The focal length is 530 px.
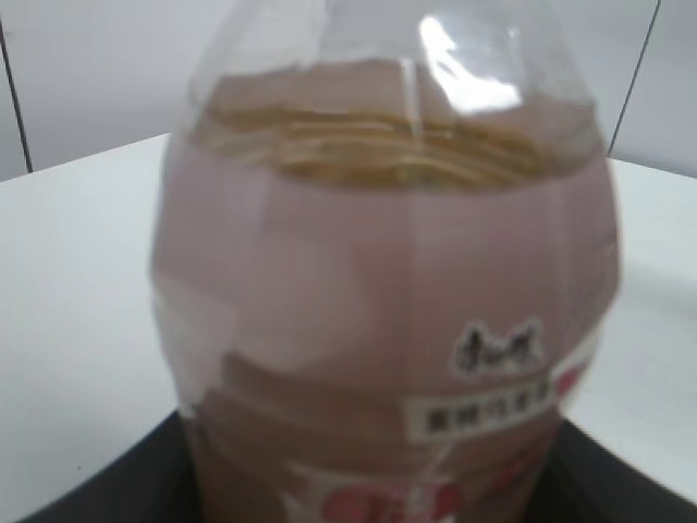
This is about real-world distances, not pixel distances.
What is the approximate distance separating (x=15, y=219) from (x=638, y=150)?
1.752 ft

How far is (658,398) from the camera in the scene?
247 millimetres

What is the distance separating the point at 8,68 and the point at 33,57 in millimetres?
25

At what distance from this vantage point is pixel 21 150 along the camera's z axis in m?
0.514

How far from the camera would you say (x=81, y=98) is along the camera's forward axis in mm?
539

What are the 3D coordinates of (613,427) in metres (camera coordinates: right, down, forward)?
(0.112, 0.078, 0.229)

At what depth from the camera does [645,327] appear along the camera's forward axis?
0.294 meters

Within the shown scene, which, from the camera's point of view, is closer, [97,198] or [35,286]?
[35,286]

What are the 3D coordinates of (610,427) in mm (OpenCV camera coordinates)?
(111, 78, 229)

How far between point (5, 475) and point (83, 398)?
0.126 ft

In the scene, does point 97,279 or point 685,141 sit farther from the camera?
point 685,141

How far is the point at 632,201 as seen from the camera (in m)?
0.446

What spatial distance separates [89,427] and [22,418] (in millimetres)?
26

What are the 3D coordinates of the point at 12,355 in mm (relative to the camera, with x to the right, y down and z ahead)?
(-144, 48, 232)

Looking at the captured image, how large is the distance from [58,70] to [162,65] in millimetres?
107

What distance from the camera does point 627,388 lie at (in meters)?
0.251

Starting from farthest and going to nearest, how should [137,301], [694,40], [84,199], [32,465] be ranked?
[694,40] > [84,199] > [137,301] > [32,465]

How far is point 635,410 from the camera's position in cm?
23.9

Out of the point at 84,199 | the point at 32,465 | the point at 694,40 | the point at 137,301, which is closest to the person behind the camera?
the point at 32,465

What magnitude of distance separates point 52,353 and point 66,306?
0.035 m

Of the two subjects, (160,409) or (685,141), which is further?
(685,141)

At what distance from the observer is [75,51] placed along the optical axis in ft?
1.701

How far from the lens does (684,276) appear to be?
346mm
